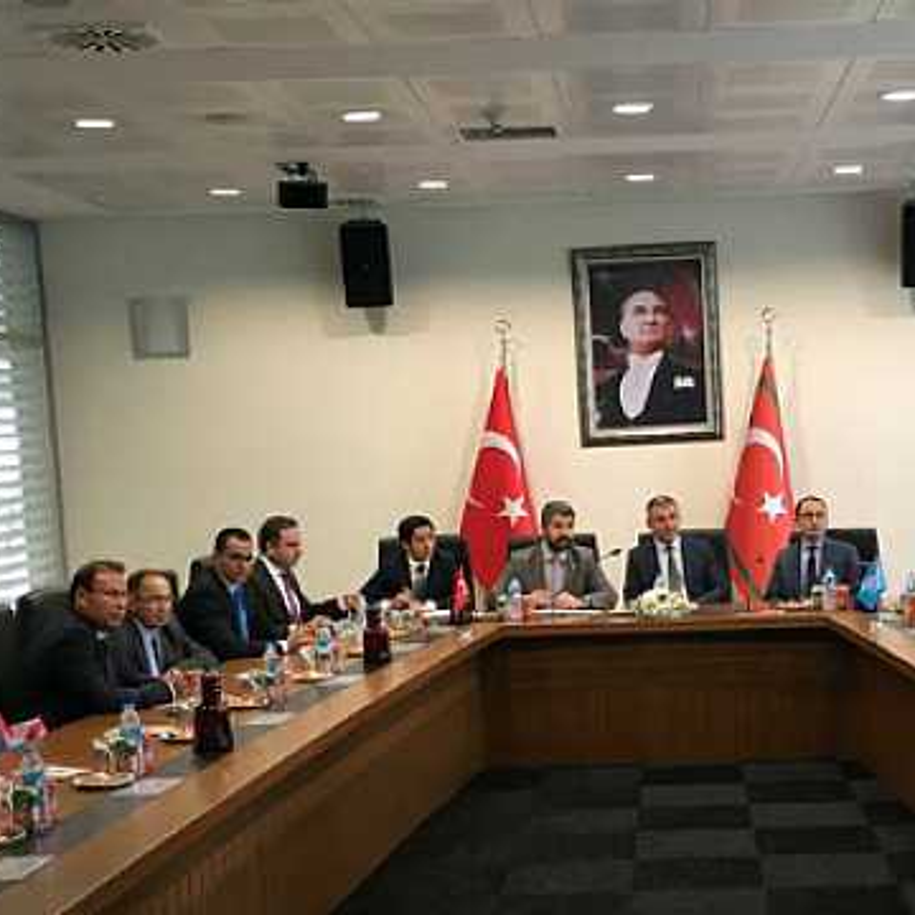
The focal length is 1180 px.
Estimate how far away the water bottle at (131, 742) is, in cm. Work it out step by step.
Endpoints: (128, 706), (137, 778)
Real span ≈ 18.3 cm
Apparent span = √((137 − 128)² + (778 − 706)²) = 73 px
Depth = focal length × real span / apparent span = 1180 × 18.3 / 73 = 295.8 cm
